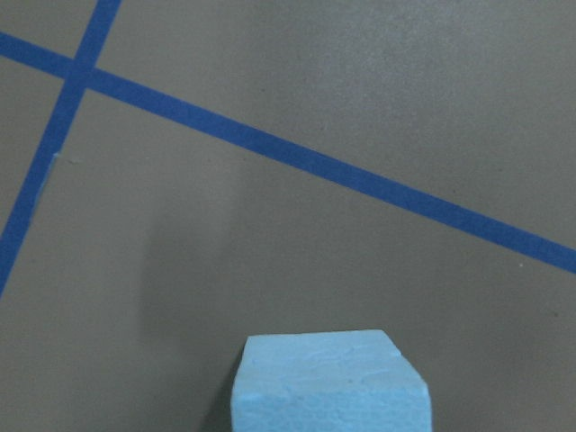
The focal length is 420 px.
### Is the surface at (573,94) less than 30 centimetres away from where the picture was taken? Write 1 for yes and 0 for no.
1

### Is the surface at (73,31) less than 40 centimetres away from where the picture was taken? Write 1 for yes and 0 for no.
1

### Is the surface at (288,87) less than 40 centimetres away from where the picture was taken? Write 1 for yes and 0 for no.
1

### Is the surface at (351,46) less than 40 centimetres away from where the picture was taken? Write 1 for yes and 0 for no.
1

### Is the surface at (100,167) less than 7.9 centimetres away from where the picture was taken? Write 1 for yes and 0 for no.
0

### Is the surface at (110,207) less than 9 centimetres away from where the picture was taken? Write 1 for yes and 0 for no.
0

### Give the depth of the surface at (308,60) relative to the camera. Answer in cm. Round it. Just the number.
17

